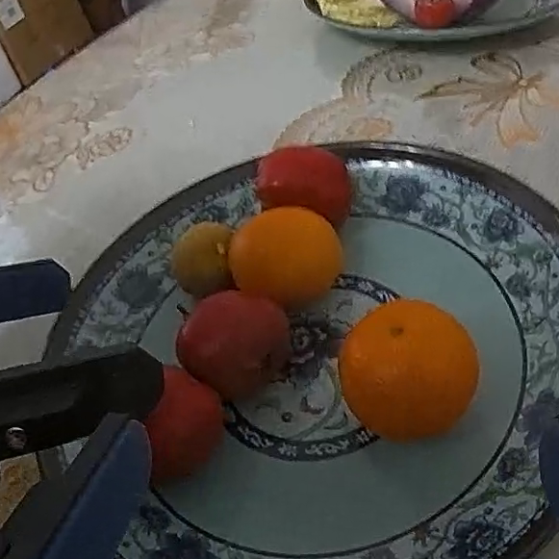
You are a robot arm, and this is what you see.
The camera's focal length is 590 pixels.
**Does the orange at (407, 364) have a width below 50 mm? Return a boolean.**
True

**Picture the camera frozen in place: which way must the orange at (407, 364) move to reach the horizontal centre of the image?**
Left

